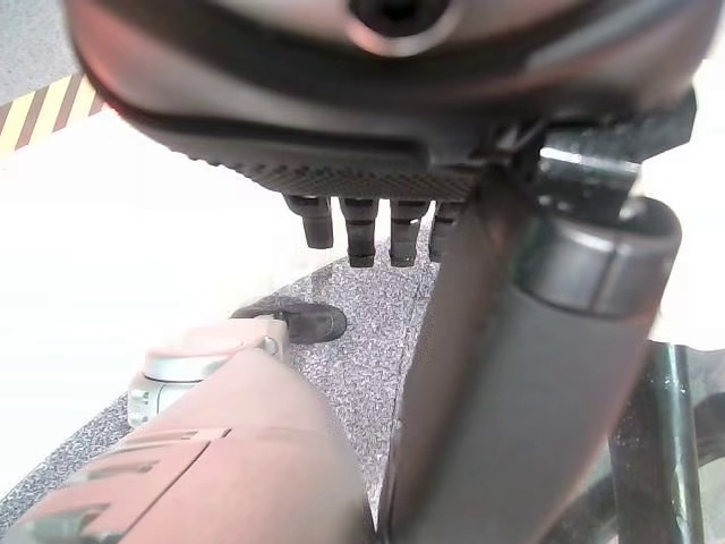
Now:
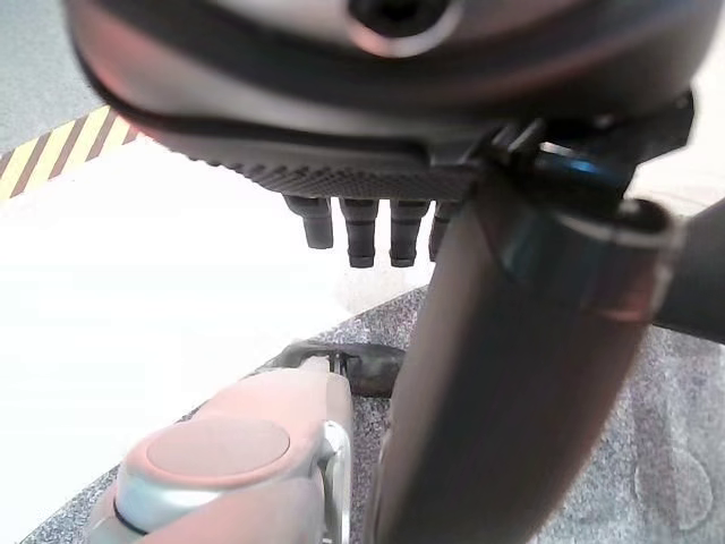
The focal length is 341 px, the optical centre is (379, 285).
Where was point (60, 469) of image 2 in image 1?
[33, 433]
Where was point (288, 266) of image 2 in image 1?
[230, 243]
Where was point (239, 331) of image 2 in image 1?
[190, 301]
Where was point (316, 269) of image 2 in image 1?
[255, 244]
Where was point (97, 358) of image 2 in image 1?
[55, 333]
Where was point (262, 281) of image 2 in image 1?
[207, 257]
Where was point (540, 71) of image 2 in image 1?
on the gripper
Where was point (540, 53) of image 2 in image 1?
on the gripper
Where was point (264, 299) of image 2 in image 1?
[210, 272]
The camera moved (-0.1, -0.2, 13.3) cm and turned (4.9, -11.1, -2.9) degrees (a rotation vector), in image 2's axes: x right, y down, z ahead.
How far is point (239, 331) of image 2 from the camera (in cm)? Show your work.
Match in image 1: (190, 301)
Lens distortion: small
Corrected for the turn = (190, 301) rotated by (-4.9, 11.1, 2.9) degrees = (267, 321)
Disparity in x = 267 - 239 = 28 px
Pixels from centre = 267 - 379 = -112 px
Depth = (focal length * move right - pixels from centre * move ahead) / disparity = (341 * (-0.1) - (-112) * 13.3) / 28 = (-34.1 - (-1489.6)) / 28 = 1455.5 / 28 = 52.0 cm
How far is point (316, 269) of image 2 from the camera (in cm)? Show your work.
Match in image 1: (255, 244)
Lens distortion: small
Corrected for the turn = (255, 244) rotated by (-4.9, 11.1, 2.9) degrees = (328, 270)
Disparity in x = 328 - 316 = 12 px
Pixels from centre = 328 - 379 = -51 px
Depth = (focal length * move right - pixels from centre * move ahead) / disparity = (341 * (-0.1) - (-51) * 13.3) / 12 = (-34.1 - (-678.3)) / 12 = 644.2 / 12 = 53.7 cm
